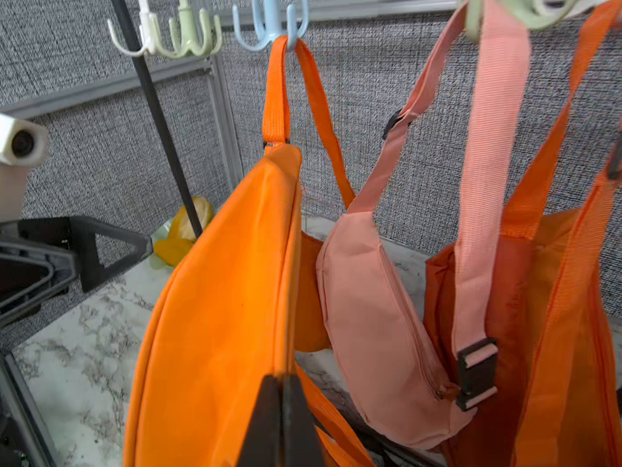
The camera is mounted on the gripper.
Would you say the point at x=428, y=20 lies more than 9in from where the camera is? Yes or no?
Yes.

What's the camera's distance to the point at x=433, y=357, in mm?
Maybe 389mm.

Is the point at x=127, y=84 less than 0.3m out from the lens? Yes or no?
No.

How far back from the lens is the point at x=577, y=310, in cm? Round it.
Its depth is about 23cm.

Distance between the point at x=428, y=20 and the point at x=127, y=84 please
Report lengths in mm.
approx 634mm

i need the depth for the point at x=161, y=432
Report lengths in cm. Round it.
Maybe 10cm.

